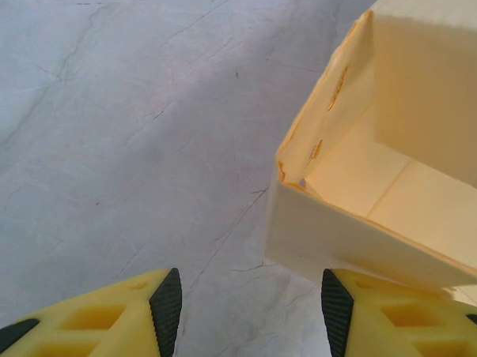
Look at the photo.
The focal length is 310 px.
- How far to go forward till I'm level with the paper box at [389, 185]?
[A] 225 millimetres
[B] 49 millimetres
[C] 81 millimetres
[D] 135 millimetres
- C
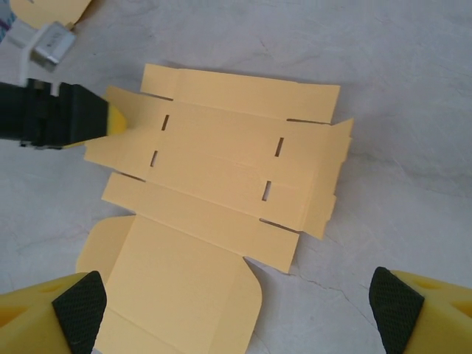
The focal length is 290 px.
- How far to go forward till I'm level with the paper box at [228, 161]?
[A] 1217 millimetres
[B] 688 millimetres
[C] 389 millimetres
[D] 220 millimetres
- D
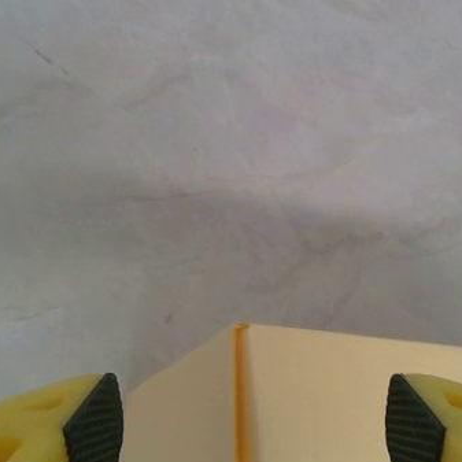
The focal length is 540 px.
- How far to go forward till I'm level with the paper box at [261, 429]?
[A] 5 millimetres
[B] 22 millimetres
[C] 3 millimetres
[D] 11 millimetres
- B
